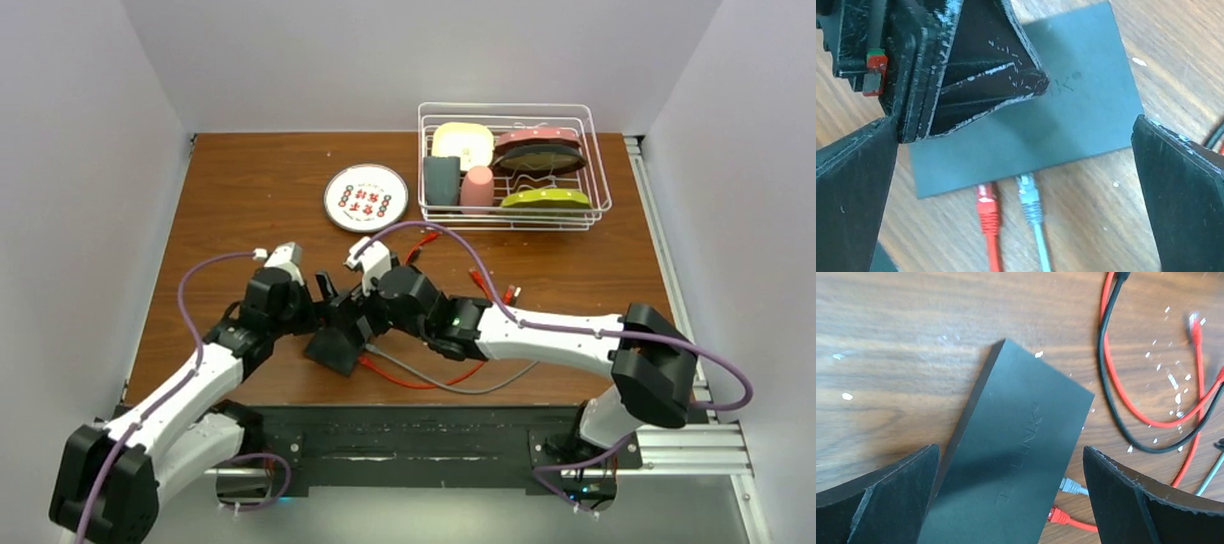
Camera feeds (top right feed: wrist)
Prompt: Report the distance the red plug at 988,202 lies ahead of the fingertips along the gripper's heading.
Options: 25 millimeters | 6 millimeters | 12 millimeters | 3 millimeters
Response: 25 millimeters

Prompt: The grey plug at 1029,194 — how far ahead of the fingertips along the approach axis?
Options: 28 millimeters | 54 millimeters
Response: 28 millimeters

Prompt: left or right of the gripper, the red plug at 988,202?
Options: left | right
Response: left

Prompt: How far is the grey plug at 1029,194 displaced sideways from the gripper fingers? No need to be exact.
Response: 8 millimeters to the right

